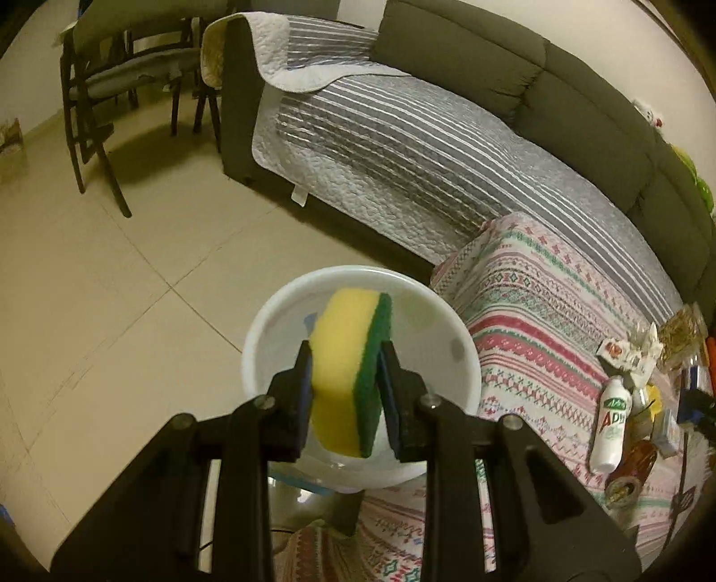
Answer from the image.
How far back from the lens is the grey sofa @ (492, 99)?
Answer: About 65.1 cm.
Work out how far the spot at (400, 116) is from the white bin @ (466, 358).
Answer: About 42.2 cm.
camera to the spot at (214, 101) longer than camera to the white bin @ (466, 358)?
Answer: Yes.
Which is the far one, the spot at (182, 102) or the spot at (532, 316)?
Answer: The spot at (182, 102).
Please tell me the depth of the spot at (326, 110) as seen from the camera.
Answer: About 46.5 cm.
